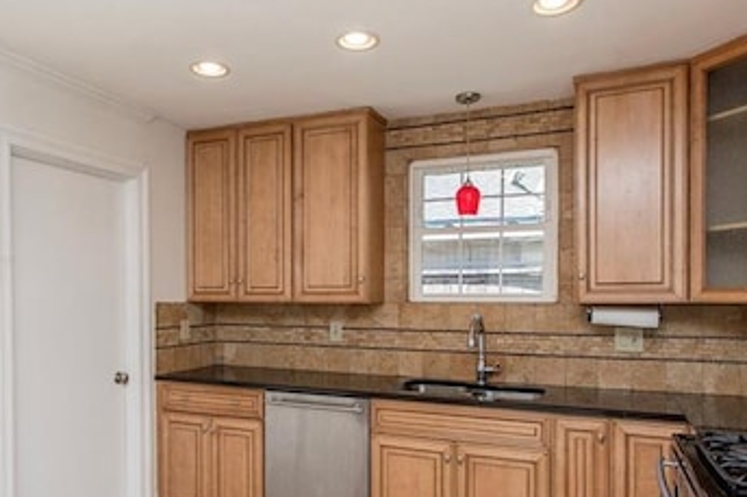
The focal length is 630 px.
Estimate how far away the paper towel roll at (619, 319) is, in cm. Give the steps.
Edges: (586, 317), (661, 319)
Physical size ≈ 35.8 cm
Size in the image = √((661 - 586)² + (319 - 317)²) = 75 px
Distance from the camera = focal length × physical size / size in the image = 630 × 35.8 / 75 = 300.7 cm
